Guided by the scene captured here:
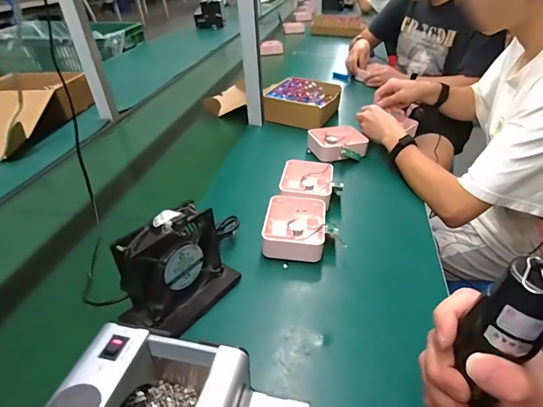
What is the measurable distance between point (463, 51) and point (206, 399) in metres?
1.360

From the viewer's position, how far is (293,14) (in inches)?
98.15

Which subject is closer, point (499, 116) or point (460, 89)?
point (499, 116)

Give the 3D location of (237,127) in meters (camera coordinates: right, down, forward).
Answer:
(-0.101, -0.231, 1.095)

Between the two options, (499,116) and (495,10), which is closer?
(495,10)

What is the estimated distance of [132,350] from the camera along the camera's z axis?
0.272 meters

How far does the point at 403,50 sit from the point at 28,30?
6.467 ft

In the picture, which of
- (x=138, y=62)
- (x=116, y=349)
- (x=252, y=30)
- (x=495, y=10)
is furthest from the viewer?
(x=138, y=62)

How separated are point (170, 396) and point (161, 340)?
0.208ft

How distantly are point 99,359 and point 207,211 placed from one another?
0.217 m

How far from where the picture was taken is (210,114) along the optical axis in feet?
3.448

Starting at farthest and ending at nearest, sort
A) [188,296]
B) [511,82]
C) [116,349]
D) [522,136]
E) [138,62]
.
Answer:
[138,62], [511,82], [522,136], [188,296], [116,349]

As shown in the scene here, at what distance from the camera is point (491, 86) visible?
0.906 meters

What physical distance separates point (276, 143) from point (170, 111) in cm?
44.2

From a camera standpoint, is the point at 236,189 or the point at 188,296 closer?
the point at 188,296

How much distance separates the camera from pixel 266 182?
770 mm

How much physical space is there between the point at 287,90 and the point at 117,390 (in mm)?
892

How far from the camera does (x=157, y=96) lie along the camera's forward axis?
45.42 inches

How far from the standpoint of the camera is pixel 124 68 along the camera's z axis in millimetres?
1731

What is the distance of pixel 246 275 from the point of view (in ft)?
1.753

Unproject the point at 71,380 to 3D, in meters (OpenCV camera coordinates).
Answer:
(-0.143, 0.127, 0.251)

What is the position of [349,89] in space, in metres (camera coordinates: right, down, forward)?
(0.299, -0.428, 1.331)

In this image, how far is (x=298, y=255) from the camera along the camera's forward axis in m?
0.559
